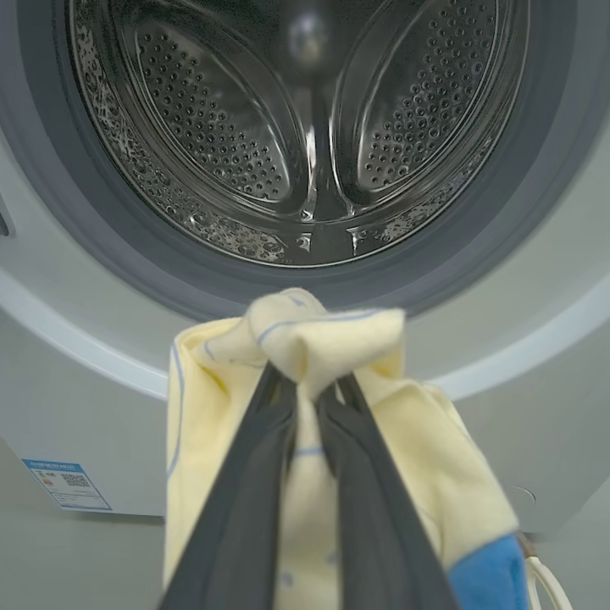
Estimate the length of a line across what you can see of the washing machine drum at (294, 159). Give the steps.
True size: about 33.4 cm
Opposite edges: (19, 159), (580, 159)
Size in pixels = 580 - 19 = 561 px
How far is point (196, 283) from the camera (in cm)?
30.8
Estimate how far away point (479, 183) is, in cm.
28.8
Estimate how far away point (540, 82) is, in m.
0.23
